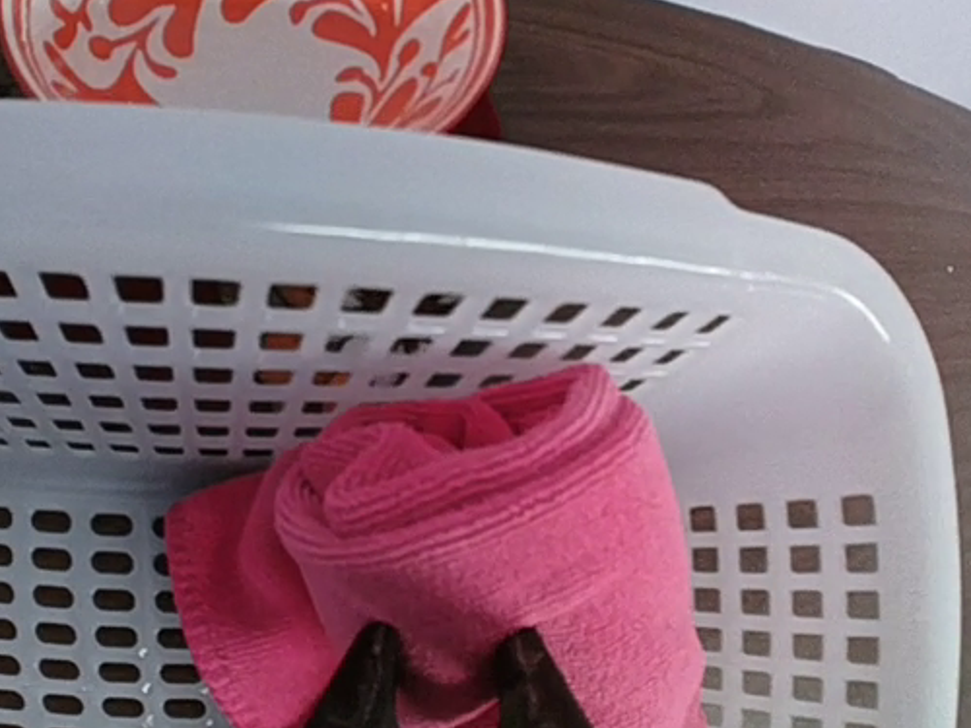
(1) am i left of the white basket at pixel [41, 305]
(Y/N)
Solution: N
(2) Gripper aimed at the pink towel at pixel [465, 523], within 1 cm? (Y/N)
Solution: N
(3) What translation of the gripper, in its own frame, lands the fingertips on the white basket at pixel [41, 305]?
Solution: left by 5.5 cm, up by 5.6 cm, forward by 0.8 cm
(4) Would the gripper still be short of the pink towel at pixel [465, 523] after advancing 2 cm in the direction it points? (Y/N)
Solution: N
